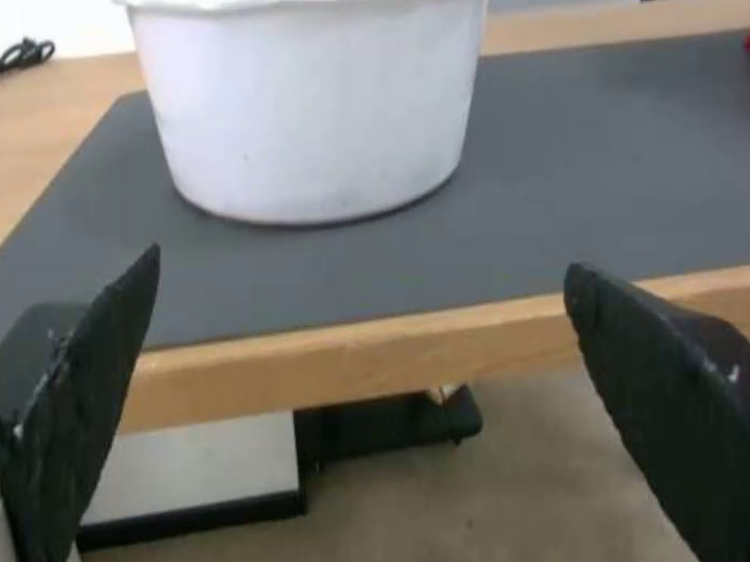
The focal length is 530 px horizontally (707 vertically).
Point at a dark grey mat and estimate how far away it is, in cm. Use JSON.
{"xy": [624, 148], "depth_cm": 35.1}
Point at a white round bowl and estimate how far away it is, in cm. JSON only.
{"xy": [310, 83], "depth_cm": 24.9}
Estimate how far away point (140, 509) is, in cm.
112.6
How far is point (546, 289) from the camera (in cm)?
23.7
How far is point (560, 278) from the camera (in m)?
0.242
